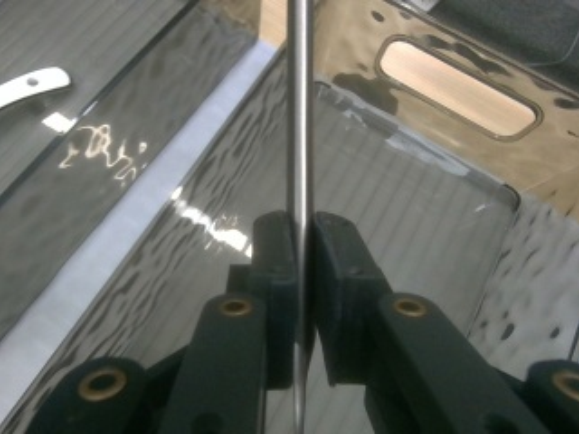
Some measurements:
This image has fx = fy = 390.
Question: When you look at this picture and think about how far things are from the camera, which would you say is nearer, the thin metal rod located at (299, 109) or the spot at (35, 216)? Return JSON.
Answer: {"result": "thin metal rod located at (299, 109)"}

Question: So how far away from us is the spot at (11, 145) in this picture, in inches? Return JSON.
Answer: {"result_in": 8.4}

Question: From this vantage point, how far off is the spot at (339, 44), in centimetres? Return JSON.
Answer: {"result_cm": 21.9}

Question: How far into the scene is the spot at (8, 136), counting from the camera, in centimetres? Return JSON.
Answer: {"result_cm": 21.5}

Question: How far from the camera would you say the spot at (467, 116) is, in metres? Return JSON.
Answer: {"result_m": 0.216}

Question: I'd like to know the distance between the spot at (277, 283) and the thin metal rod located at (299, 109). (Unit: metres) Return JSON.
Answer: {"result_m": 0.042}

